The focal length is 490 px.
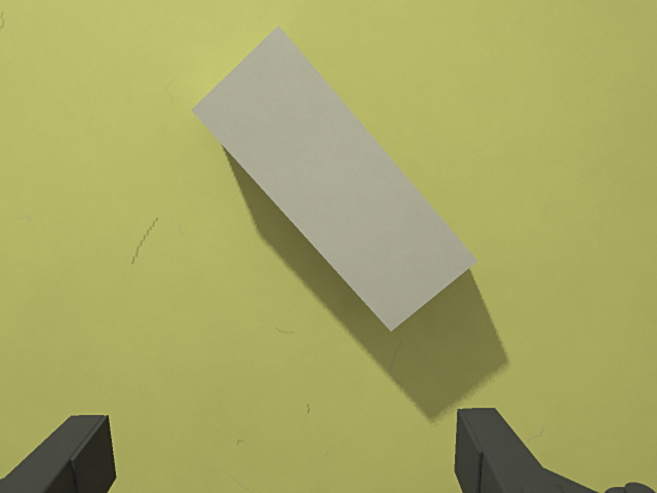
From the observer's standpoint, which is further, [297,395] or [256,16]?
[297,395]

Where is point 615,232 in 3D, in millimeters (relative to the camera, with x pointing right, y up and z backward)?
(83, 4, -140)

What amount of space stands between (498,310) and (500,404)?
0.100 ft

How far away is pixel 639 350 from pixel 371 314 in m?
0.082

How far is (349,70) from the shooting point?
133mm

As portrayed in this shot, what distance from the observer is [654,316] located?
14.5cm

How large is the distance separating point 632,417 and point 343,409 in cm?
9.0

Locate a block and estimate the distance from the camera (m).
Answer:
[333, 180], 0.121 m

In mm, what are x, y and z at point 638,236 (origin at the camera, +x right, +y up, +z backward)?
(90, 3, -140)

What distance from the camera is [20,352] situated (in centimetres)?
15.1

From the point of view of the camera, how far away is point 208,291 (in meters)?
0.146

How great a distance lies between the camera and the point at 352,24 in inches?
5.14

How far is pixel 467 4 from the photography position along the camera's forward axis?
0.424ft

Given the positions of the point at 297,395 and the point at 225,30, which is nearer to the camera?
the point at 225,30

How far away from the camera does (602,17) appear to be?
0.424 ft

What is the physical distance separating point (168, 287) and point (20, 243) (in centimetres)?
4.5

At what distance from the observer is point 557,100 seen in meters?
0.134
